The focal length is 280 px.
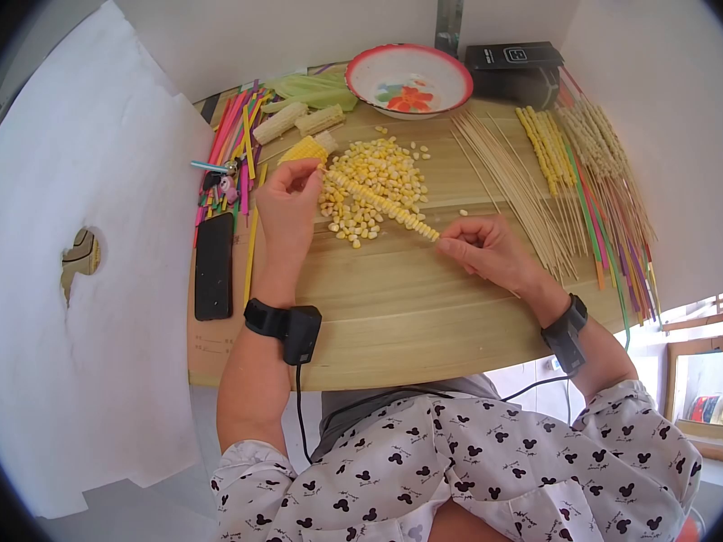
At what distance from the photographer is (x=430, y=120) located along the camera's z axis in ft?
1.33

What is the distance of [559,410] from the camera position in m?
0.85

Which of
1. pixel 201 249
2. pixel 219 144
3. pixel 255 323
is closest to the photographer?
pixel 255 323

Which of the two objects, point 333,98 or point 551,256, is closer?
point 551,256

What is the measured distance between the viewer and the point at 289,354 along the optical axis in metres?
0.29

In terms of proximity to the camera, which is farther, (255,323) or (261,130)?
(261,130)

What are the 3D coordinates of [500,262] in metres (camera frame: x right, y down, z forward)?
(0.148, -0.009, 0.270)

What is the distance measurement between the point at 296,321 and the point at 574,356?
1.029 ft

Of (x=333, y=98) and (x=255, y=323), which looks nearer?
(x=255, y=323)

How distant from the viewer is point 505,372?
0.95 metres

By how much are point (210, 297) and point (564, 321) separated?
45.6 centimetres

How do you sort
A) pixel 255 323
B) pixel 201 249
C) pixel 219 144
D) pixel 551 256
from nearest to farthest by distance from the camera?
pixel 255 323 < pixel 551 256 < pixel 201 249 < pixel 219 144

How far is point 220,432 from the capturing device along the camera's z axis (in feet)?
0.89

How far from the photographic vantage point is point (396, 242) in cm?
36.5

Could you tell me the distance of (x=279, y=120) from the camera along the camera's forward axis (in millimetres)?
406

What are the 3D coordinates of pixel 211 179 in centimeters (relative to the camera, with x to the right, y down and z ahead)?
(-24.9, -15.0, 39.3)

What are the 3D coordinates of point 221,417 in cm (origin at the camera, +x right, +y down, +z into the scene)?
(-17.6, 18.2, 27.7)

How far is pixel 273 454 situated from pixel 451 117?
546 millimetres

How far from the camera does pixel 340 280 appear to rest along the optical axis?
14.10 inches

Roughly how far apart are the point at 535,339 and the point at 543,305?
0.07 m

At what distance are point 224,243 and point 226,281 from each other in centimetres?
5.9

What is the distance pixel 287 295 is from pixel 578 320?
0.35 meters

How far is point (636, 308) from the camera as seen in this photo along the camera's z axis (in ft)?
0.89
